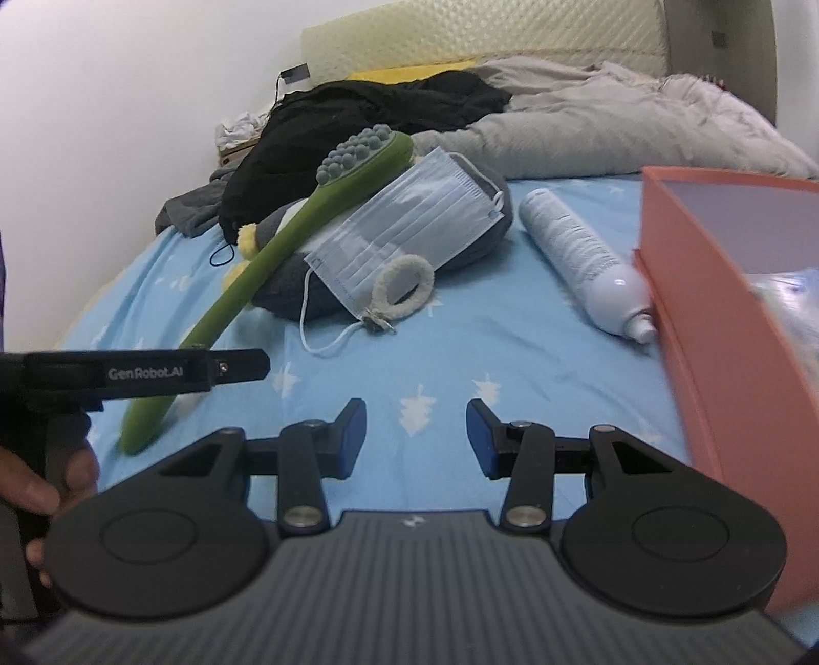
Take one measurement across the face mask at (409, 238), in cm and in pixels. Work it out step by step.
Real size ≈ 17.6 cm
Edge pixels: (341, 302), (472, 179)
Apparent size = √((472 - 341)² + (302 - 179)²) = 180 px
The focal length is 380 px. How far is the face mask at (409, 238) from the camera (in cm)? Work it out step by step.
Depth = focal length · real size / apparent size = 380 · 17.6 / 180 = 37.2 cm
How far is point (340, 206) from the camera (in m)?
0.365
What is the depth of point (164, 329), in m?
0.452
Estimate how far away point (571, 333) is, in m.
0.311
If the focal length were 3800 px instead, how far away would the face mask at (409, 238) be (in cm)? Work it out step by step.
Depth = focal length · real size / apparent size = 3800 · 17.6 / 180 = 371.6 cm
